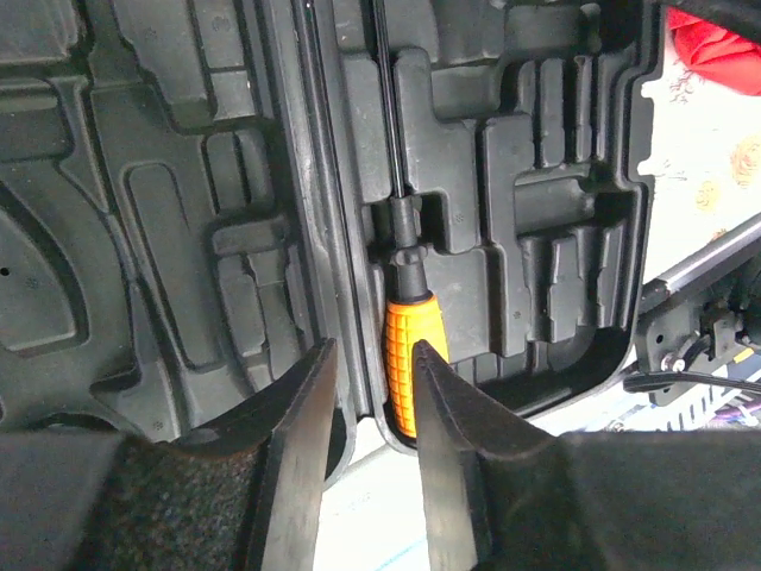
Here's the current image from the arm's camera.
I'm trying to figure out which is closer to the gripper's fingertips, the black case at column 196, row 184 or the red cloth at column 715, row 52. Which is it?
the black case
Horizontally, does moving the gripper right lead toward the screwdriver at column 413, row 312? (yes/no)
yes
The black case at column 196, row 184 won't move. To reach it, does the screwdriver at column 413, row 312 go up or down in the image?
up
